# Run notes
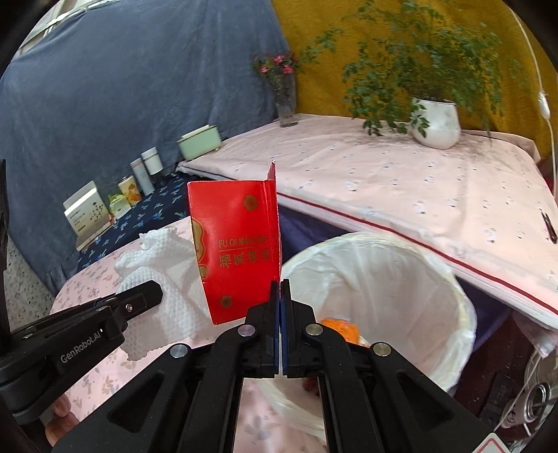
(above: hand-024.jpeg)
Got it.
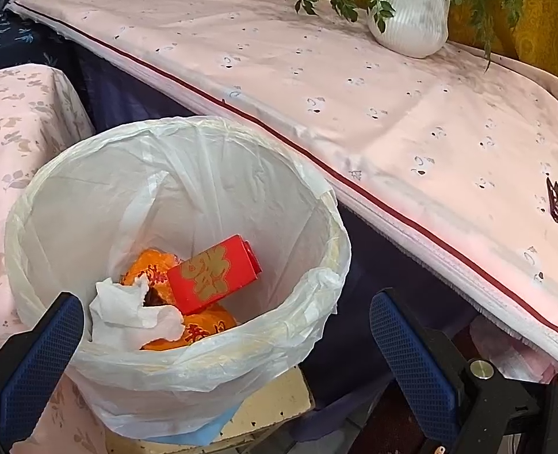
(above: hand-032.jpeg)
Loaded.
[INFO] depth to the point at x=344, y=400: 663 mm
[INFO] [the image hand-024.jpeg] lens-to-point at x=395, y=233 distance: 268 mm
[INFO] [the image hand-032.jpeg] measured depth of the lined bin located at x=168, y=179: 360 mm
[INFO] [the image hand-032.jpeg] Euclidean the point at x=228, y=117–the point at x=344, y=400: 596 mm
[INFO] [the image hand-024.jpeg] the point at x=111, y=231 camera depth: 689 mm
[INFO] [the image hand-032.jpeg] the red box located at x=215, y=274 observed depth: 359 mm
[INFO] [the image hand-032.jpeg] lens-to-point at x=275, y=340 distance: 189 mm
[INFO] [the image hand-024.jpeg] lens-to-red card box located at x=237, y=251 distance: 123 mm
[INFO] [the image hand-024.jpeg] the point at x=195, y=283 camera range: 175 mm
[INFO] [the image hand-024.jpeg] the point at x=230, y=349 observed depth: 67 mm
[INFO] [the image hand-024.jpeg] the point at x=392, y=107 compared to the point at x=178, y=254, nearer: the point at x=178, y=254
